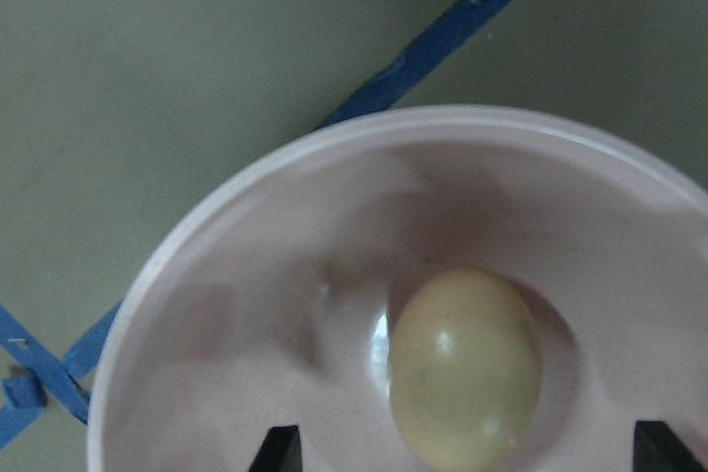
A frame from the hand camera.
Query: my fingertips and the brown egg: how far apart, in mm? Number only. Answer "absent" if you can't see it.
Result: 26
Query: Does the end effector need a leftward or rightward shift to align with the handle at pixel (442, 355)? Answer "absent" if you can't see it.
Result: absent
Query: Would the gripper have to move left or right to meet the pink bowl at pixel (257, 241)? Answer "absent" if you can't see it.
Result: left
